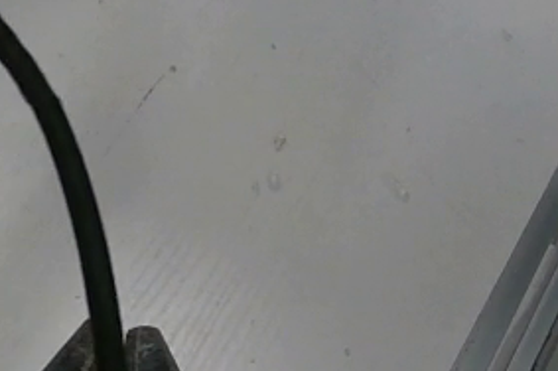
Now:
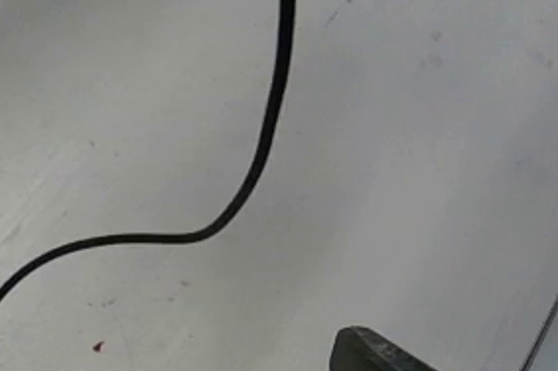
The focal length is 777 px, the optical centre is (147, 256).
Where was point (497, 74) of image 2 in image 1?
[344, 208]
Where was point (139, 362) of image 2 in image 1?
out of view
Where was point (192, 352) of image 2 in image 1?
out of view
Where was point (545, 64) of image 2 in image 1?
[401, 196]
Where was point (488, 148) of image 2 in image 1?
[316, 324]
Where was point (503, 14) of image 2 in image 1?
[366, 112]
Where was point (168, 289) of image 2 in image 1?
out of view
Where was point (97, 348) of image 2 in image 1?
out of view
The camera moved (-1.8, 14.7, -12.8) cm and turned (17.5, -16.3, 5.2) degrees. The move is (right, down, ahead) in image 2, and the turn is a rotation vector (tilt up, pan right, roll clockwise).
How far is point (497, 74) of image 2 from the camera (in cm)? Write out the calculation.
Same point in image 1: (344, 208)
Lens distortion: small
Without the rotation = (344, 208) rotated by (-17.5, 16.3, -5.2) degrees = (621, 428)
Disparity in y = 428 - 74 = 354 px
Pixels from centre = 428 - 256 = 172 px
Depth = (focal length · move down - pixels from centre · move ahead) / disparity = (777 · 14.7 - 172 · (-12.8)) / 354 = (11421.9 - (-2201.6)) / 354 = 13623.5 / 354 = 38.5 cm
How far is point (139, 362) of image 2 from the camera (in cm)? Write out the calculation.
Same point in image 1: out of view, so can't triangulate
Estimated depth ≈ 31.6 cm
